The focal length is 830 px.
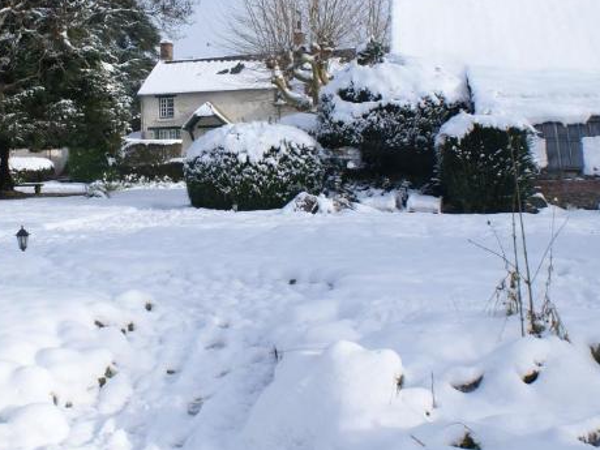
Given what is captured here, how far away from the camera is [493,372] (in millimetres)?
5178

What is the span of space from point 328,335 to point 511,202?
9133 millimetres

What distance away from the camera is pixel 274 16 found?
991 inches

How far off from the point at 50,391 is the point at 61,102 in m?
18.8

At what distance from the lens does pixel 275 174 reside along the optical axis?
49.9 ft

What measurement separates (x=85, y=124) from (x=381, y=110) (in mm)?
10880

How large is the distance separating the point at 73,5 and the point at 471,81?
11720 mm

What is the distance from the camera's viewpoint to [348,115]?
16805 millimetres

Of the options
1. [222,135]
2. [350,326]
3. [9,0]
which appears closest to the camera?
[350,326]

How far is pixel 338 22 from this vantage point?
2515 centimetres

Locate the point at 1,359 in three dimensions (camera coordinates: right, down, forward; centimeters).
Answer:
(-216, 98, 588)

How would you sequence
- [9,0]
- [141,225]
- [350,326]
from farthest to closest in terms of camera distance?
[9,0], [141,225], [350,326]

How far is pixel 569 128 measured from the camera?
17.3 m

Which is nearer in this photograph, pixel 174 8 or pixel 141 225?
pixel 141 225

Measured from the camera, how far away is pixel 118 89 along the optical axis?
80.4 ft

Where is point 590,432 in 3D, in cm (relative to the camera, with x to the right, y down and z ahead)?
(139, 99, 443)

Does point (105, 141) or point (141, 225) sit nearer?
point (141, 225)

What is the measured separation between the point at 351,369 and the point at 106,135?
824 inches

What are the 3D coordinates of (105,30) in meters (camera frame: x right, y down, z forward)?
(-5.98, -5.98, 24.55)

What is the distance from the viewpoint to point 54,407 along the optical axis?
5.47 metres

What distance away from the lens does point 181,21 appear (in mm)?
25864

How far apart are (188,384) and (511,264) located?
11.6 ft
